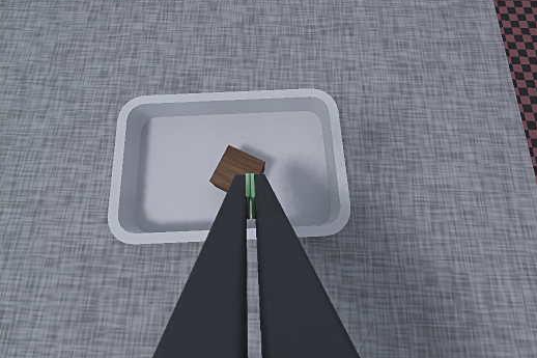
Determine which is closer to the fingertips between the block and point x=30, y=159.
The block is the nearer one.
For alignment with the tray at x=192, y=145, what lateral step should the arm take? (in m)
Looks like 0.050 metres left.
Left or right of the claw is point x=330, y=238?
Right!
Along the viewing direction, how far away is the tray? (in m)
It's 0.248 metres away.
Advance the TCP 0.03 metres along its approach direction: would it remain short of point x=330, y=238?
yes
